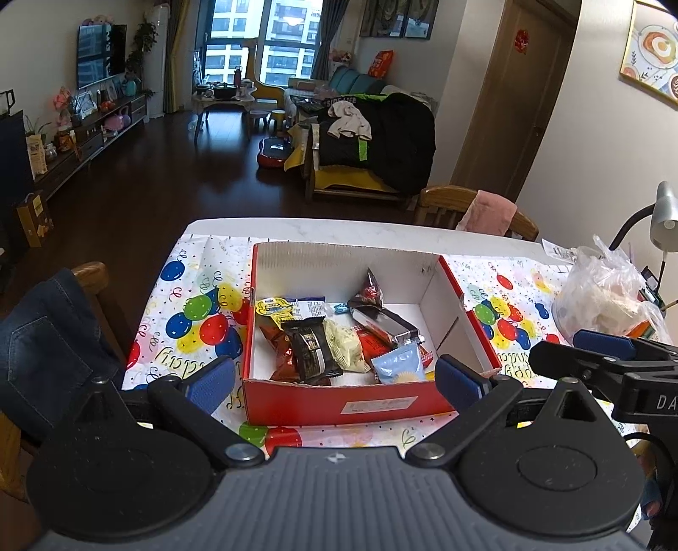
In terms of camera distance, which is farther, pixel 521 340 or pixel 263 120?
pixel 263 120

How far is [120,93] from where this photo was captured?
273.2 cm

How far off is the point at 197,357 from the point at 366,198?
199.5 cm

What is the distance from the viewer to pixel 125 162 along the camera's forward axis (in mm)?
2411

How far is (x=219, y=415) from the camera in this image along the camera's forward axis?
331 mm

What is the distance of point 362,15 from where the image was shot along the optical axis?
10.690 feet

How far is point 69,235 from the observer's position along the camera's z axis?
1.535 metres

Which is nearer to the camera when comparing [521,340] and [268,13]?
[521,340]

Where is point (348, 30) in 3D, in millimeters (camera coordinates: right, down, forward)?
(179, -3606, 3479)

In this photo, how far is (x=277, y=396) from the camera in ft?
0.921

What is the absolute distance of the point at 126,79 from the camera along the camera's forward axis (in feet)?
9.043

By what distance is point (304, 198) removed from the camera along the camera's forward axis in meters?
2.272

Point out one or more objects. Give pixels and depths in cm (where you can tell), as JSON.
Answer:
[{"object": "red cardboard box", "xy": [340, 406], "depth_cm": 30.8}, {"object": "desk lamp", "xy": [663, 217]}, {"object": "black-and-silver bar", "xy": [385, 324], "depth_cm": 42.7}, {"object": "light blue packet", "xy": [401, 365], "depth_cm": 37.8}, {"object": "dark brown packet", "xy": [311, 349], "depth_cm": 34.6}, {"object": "pale yellow packet", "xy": [346, 345], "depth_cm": 37.1}]

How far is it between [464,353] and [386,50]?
132.92 inches

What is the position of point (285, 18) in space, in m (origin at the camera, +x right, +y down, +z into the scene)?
(-0.739, -3.889, 3.424)

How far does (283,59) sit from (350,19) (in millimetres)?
1186

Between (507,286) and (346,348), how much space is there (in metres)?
0.451

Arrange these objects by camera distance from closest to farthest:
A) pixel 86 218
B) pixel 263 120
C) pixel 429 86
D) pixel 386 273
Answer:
pixel 386 273, pixel 86 218, pixel 429 86, pixel 263 120
